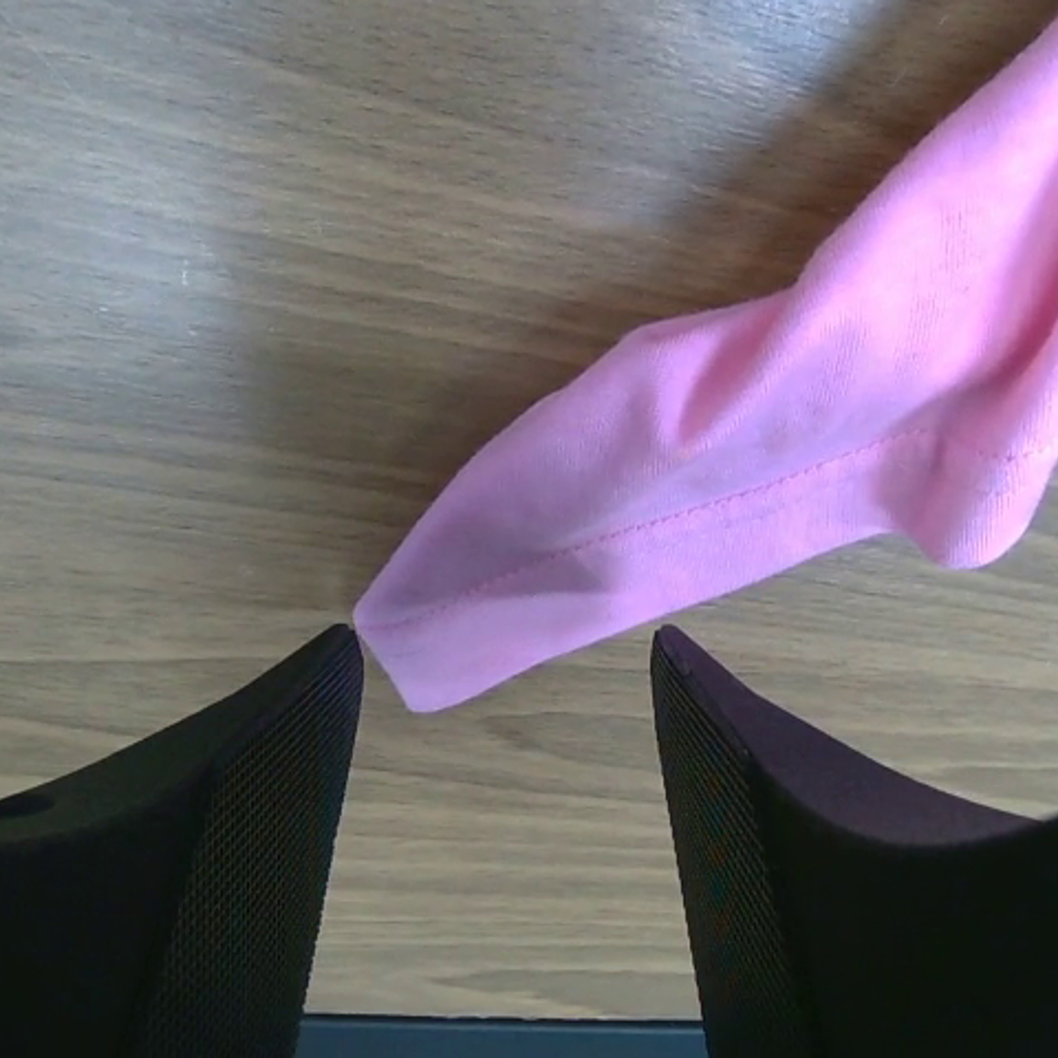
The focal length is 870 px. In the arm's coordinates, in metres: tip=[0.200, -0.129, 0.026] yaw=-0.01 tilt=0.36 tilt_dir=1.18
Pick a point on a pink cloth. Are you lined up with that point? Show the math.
Pink cloth: at (1023, 298)
Spot straight below the gripper: (494, 616)
Gap right in the picture ≈ 0.074 m
Gap up in the picture ≈ 0.060 m
Picture right, in the arm's axes = (cos(yaw), sin(yaw)) = (cos(-0.01), sin(-0.01)) = (1.000, -0.010)
Picture up, in the arm's axes = (-sin(yaw), cos(yaw)) = (0.010, 1.000)
Move = gap right * picture right + gap up * picture up = 0.074 * (1.000, -0.010) + 0.060 * (0.010, 1.000) = (0.075, 0.059) m
Goal = tip + move = (0.200, -0.129) + (0.075, 0.059) = (0.275, -0.070) m
Distance to move = sqrt(0.075^2 + 0.059^2) = 0.095 m
Lined up (within 0.02 m)? 0.095 >= 0.02, so no
